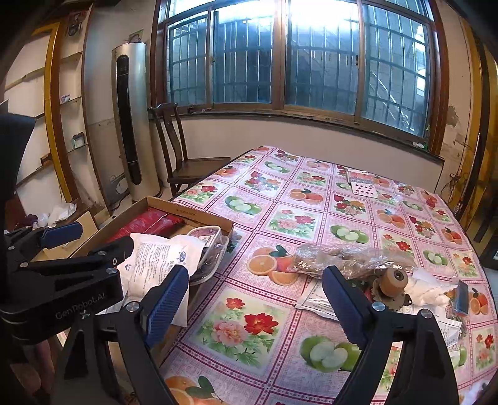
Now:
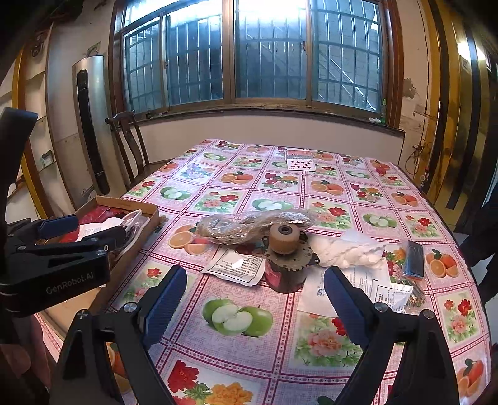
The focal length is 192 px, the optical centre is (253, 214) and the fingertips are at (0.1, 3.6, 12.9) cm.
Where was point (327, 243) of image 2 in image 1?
[411, 283]
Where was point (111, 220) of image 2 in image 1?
[186, 237]
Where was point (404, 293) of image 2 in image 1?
[455, 328]
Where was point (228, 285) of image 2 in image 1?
[322, 321]
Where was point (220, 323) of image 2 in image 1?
[318, 361]
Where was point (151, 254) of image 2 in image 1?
[227, 279]
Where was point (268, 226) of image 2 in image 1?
[382, 269]
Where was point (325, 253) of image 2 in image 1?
[409, 292]
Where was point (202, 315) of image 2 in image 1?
[300, 353]
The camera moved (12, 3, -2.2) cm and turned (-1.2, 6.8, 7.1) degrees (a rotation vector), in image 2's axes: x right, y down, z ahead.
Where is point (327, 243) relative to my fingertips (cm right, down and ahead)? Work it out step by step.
Match in image 1: (411, 283)
Lens distortion: too large to triangulate
Depth by eye ≈ 25.0 cm
Right of the camera ≈ 10.2 cm
Down from the camera ≈ 4.0 cm
From the fingertips = (right, down, depth) - fingertips = (10.2, 4.0, 25.0) - (0.1, 3.6, 12.9) = (10.1, 0.4, 12.1) cm
Between the fingers? no
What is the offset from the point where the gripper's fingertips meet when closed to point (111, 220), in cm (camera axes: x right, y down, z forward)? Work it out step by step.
Match in image 1: (186, 237)
Lens distortion: too large to triangulate
Depth by eye ≈ 25.2 cm
Right of the camera ≈ -23.3 cm
Down from the camera ≈ 1.0 cm
From the fingertips = (right, down, depth) - fingertips = (-23.3, 1.0, 25.2) - (0.1, 3.6, 12.9) = (-23.4, -2.6, 12.3) cm
Between the fingers? no
